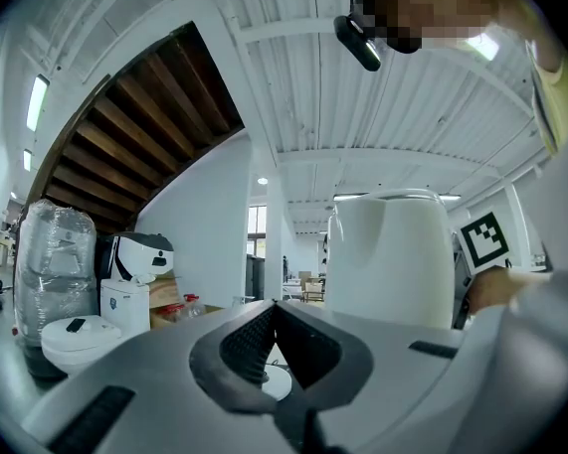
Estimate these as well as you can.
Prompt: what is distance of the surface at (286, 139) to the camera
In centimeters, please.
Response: 210.4 centimeters

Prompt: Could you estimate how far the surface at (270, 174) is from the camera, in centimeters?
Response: 250.9 centimeters

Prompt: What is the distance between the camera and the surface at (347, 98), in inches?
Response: 55.0 inches

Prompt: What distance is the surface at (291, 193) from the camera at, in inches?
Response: 150.2 inches

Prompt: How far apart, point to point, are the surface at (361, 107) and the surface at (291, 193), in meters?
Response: 2.532 meters

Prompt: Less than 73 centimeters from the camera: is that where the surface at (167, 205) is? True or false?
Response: false

